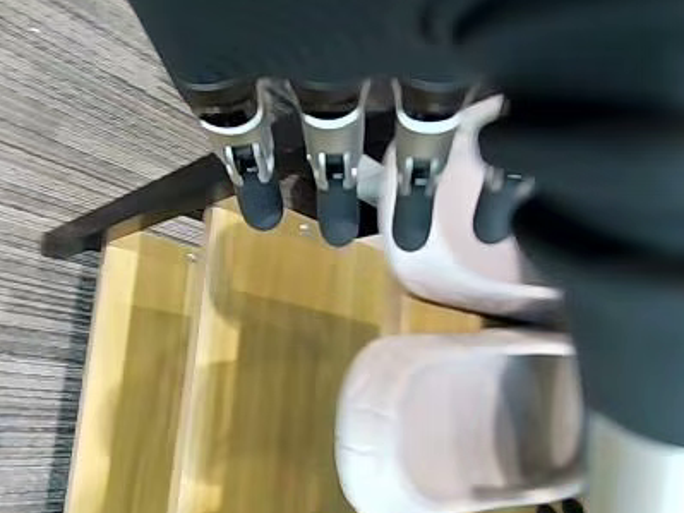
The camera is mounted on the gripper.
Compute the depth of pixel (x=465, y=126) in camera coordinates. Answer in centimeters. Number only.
23.2
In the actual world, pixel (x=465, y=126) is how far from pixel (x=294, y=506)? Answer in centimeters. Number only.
30.3
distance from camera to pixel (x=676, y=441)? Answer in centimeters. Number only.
7.2
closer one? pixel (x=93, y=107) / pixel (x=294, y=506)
pixel (x=294, y=506)
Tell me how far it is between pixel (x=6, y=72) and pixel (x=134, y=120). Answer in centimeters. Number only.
11.5
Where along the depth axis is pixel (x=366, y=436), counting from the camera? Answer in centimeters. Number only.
18.5
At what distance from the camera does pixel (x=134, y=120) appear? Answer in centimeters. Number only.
62.7
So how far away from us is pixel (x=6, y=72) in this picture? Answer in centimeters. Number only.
55.5
